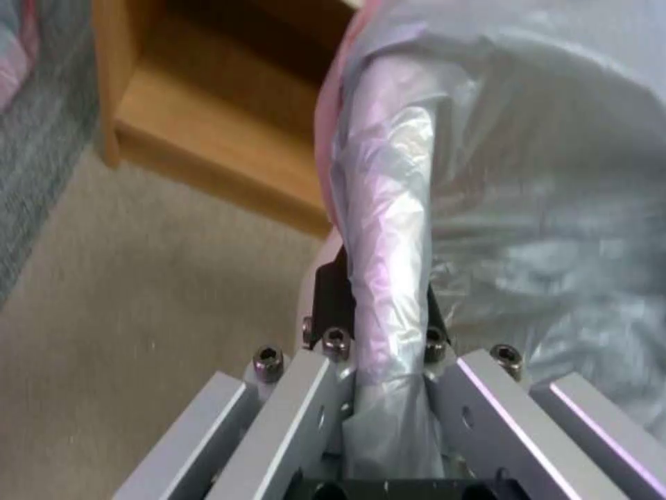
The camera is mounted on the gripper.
| Euclidean the spot at pixel (139, 105)–the spot at pixel (119, 332) (m) | 0.203 |
| distance from camera to the spot at pixel (40, 237) (m) | 0.371 |
| the spot at pixel (260, 95) depth (m) | 0.511 |
| distance from camera to the spot at pixel (119, 332) (m) | 0.370 |
| real distance the spot at pixel (260, 95) to the spot at pixel (146, 221) (m) | 0.211 |
